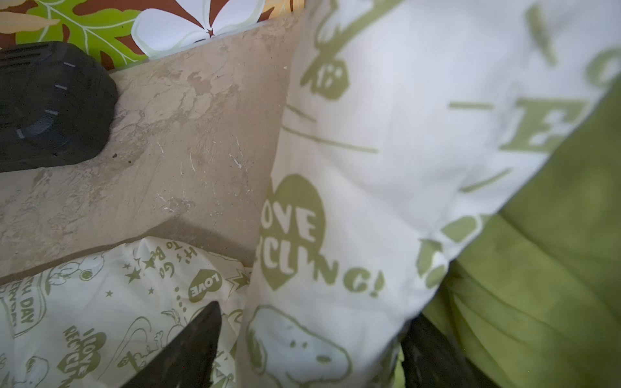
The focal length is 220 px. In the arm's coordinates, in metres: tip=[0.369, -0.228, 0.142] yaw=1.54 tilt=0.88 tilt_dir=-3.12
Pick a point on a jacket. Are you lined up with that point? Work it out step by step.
Jacket: pixel (386, 160)
Spot straight below the gripper: (317, 301)
Gap right in the picture ≈ 0.023 m
Gap up in the picture ≈ 0.036 m
Picture right, in the arm's axes = (cos(yaw), sin(yaw)) = (cos(1.54), sin(1.54)) = (0.031, 1.000)
Picture up, in the arm's axes = (-sin(yaw), cos(yaw)) = (-1.000, 0.031)
Move = gap right × picture right + gap up × picture up = 0.023 × (0.031, 1.000) + 0.036 × (-1.000, 0.031) = (-0.035, 0.024) m
New position = tip + move = (0.369, -0.228) + (-0.035, 0.024) = (0.334, -0.204) m
Distance to move = √((-0.035)² + 0.024²) = 0.042 m
Lined up (within 0.02 m)? 0.042 ≥ 0.02, so no
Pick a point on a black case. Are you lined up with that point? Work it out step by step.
Black case: pixel (50, 100)
Spot straight below the gripper: (317, 301)
Gap right in the picture ≈ -0.288 m
Gap up in the picture ≈ 0.189 m
Picture right, in the arm's axes = (cos(yaw), sin(yaw)) = (cos(1.54), sin(1.54)) = (0.031, 1.000)
Picture up, in the arm's axes = (-sin(yaw), cos(yaw)) = (-1.000, 0.031)
Move = gap right × picture right + gap up × picture up = -0.288 × (0.031, 1.000) + 0.189 × (-1.000, 0.031) = (-0.198, -0.282) m
New position = tip + move = (0.369, -0.228) + (-0.198, -0.282) = (0.171, -0.510) m
Distance to move = √((-0.198)² + (-0.282)²) = 0.345 m
Lined up (within 0.02 m)? 0.345 ≥ 0.02, so no
